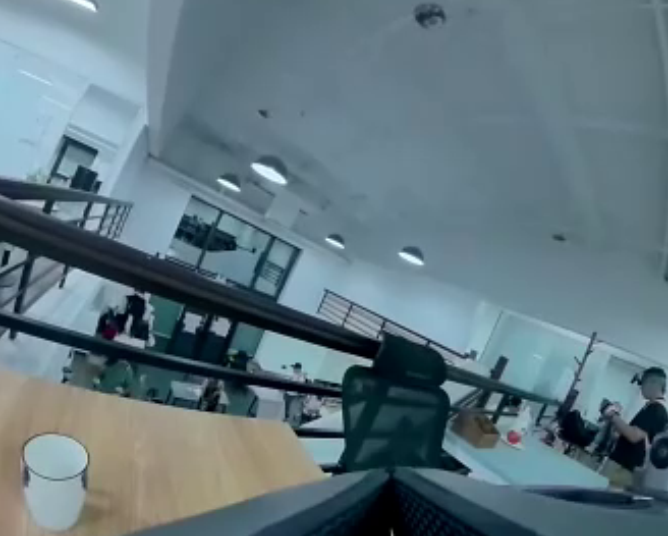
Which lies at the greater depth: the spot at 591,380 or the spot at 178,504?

Out of the spot at 591,380 and the spot at 178,504, the one further from the camera is the spot at 591,380.

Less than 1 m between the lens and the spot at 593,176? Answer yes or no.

no

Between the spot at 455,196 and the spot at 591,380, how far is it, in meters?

The distance of the spot at 591,380 from the spot at 455,196 is about 3.8 m.

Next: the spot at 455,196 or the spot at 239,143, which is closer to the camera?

In this photo, of the spot at 455,196 and the spot at 239,143, the one closer to the camera is the spot at 455,196.

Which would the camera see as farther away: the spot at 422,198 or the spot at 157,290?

For the spot at 422,198 versus the spot at 157,290, the deeper object is the spot at 422,198.

